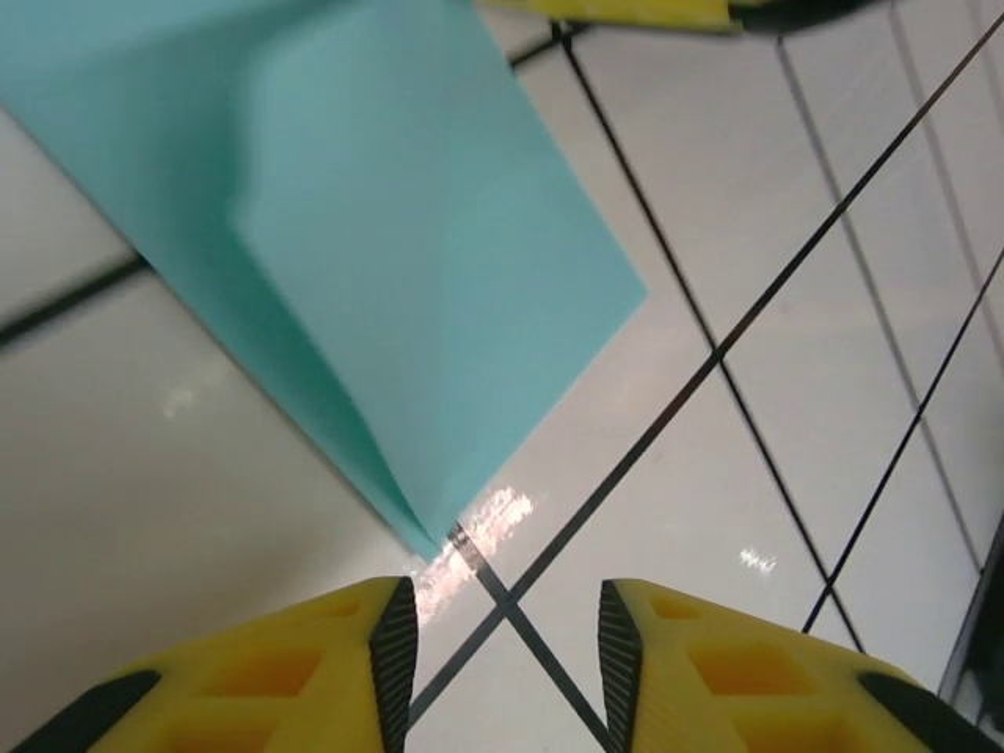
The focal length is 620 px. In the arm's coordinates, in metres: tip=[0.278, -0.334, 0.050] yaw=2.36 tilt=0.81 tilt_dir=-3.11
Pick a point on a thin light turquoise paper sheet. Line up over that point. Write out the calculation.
Thin light turquoise paper sheet: at (336, 171)
Spot straight below the gripper: (391, 563)
Offset right in the picture ~ -0.015 m
Offset up in the picture ~ 0.079 m
Picture right, in the arm's axes = (cos(yaw), sin(yaw)) = (cos(2.36), sin(2.36)) = (-0.710, 0.704)
Picture up, in the arm's axes = (-sin(yaw), cos(yaw)) = (-0.704, -0.710)
Move = offset right * picture right + offset up * picture up = -0.015 * (-0.710, 0.704) + 0.079 * (-0.704, -0.710) = (-0.045, -0.067) m
Goal = tip + move = (0.278, -0.334) + (-0.045, -0.067) = (0.233, -0.401) m
Length of the move = sqrt((-0.045)**2 + (-0.067)**2) = 0.081 m
Lined up to begin with (within 0.02 m)? 0.081 >= 0.02, so no
